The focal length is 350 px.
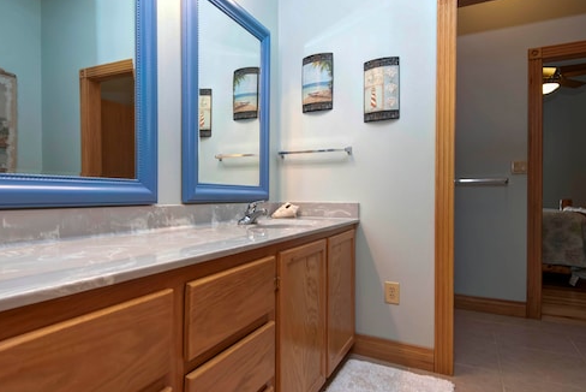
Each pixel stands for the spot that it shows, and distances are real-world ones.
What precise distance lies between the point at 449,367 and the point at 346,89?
1609mm

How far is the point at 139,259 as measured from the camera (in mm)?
728

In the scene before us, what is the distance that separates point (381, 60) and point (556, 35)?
5.68ft

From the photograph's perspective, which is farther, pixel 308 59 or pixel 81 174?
pixel 308 59

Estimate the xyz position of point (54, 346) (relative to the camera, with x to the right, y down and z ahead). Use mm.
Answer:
(-355, 225, 500)

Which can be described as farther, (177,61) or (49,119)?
(177,61)

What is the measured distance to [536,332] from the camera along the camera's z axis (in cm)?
246

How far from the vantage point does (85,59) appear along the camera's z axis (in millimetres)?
1087

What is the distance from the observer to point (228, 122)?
1799 mm

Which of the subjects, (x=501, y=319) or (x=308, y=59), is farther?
(x=501, y=319)

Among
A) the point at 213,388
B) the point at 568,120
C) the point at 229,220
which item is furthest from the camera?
the point at 568,120

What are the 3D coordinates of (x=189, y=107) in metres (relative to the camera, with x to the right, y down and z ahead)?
(-0.44, -0.37, 1.47)

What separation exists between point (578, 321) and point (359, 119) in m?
2.26

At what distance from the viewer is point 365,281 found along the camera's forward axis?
206 cm

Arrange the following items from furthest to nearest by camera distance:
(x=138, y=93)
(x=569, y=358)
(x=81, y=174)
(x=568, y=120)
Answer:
(x=568, y=120)
(x=569, y=358)
(x=138, y=93)
(x=81, y=174)

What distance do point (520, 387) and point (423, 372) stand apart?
1.42ft

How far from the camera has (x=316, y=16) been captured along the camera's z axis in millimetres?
2199

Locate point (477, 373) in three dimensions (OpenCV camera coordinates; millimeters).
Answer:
(955, 925, 1870)

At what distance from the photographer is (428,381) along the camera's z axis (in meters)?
1.76

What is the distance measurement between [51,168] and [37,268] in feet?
1.58

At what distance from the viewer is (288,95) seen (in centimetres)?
227

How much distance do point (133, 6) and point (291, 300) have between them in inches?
46.0

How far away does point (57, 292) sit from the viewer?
50 cm
